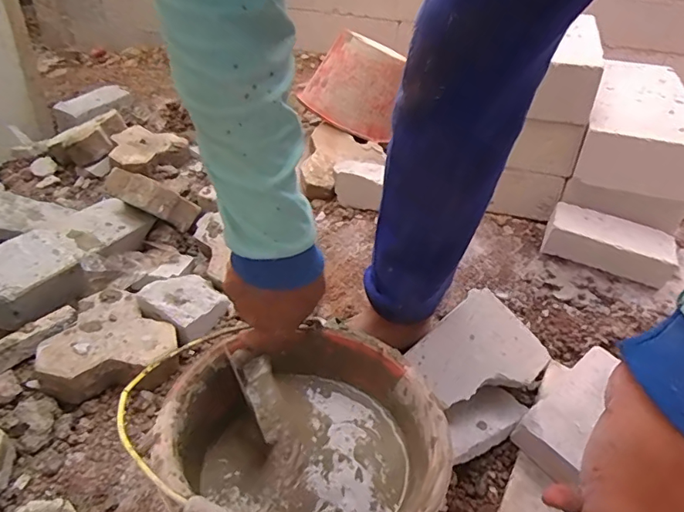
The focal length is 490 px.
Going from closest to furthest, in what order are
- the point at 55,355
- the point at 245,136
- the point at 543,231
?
the point at 245,136, the point at 55,355, the point at 543,231

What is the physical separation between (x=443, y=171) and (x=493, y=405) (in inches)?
14.05

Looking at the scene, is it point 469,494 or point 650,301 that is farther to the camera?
point 650,301

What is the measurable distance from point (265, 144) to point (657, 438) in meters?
0.28

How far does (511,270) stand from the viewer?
86.6 centimetres

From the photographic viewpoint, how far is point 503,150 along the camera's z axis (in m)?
0.55

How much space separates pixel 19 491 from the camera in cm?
60.3

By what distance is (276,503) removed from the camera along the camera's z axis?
497 mm

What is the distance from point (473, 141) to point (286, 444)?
1.266 ft

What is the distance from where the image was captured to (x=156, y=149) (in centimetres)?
116.8

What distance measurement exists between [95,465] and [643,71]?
133.4 centimetres

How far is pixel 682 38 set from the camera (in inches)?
70.63

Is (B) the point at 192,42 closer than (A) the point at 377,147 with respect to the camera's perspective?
Yes

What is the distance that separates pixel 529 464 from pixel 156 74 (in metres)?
2.10

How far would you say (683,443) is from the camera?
227 mm

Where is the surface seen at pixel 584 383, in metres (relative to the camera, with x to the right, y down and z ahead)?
(0.336, 0.177, 0.677)

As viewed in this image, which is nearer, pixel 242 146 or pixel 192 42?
pixel 192 42

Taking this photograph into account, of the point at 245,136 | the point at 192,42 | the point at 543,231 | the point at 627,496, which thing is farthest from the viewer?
the point at 543,231

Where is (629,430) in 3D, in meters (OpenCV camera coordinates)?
(0.138, 0.084, 0.235)

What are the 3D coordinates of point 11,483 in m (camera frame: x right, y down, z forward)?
(-0.413, 0.284, 0.610)

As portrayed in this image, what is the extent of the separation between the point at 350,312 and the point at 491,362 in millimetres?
238

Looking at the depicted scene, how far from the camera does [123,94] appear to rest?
1.40 metres

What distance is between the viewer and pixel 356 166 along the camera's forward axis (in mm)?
1010
